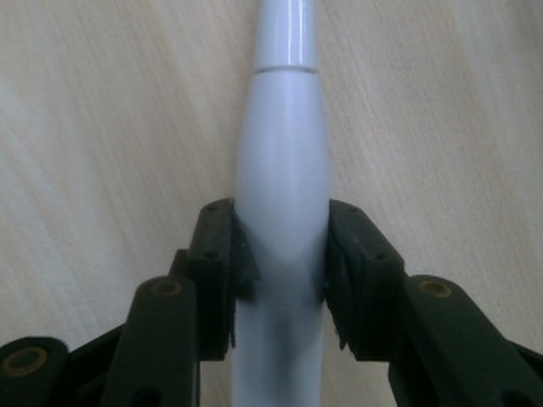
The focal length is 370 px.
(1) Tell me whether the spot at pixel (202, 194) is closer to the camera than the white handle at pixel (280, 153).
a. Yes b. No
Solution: b. No
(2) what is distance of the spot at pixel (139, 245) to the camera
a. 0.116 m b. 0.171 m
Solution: a. 0.116 m
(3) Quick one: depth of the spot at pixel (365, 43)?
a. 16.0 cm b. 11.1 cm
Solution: b. 11.1 cm
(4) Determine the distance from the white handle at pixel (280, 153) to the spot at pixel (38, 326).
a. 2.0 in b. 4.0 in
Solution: b. 4.0 in
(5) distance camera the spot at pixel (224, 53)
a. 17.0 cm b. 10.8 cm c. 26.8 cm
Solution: b. 10.8 cm
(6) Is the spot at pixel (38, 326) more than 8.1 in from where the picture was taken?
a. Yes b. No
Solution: b. No
